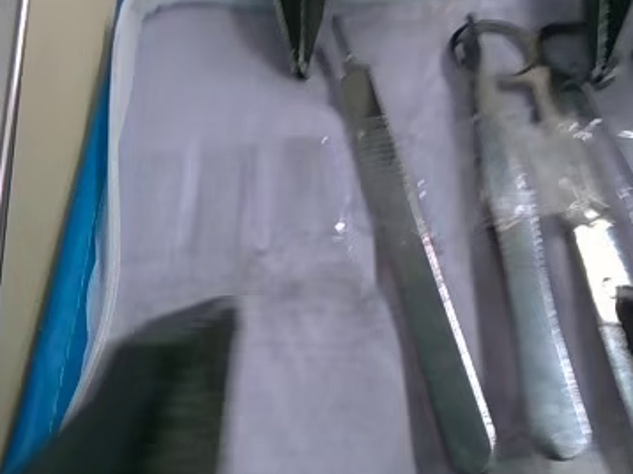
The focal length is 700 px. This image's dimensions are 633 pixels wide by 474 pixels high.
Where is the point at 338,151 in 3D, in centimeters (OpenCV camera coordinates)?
(0.5, -2.0, 16.6)

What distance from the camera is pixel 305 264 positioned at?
14.8cm

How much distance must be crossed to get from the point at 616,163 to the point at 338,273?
0.068 m

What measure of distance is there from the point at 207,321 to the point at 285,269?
0.177 feet

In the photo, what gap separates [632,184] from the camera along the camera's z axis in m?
0.148

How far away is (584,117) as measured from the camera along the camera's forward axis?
162 mm

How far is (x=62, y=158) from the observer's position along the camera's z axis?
0.182 m

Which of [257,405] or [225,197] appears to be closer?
[257,405]

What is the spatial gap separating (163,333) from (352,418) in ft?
0.168

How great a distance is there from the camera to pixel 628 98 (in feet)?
0.536

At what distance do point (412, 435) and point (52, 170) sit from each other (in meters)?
0.114

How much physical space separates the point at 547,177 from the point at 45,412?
11.5 centimetres

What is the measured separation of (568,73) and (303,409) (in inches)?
4.23

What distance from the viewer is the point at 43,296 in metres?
0.156

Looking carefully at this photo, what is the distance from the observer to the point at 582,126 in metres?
0.160

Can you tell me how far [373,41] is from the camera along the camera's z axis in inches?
7.45

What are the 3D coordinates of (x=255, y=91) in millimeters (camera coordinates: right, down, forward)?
(-16, -38, 182)

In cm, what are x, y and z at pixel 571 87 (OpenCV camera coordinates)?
(6.3, -3.7, 16.8)

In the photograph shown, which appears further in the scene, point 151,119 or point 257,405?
point 151,119

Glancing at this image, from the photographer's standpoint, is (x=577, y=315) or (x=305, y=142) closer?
(x=577, y=315)

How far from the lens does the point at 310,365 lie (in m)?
0.134
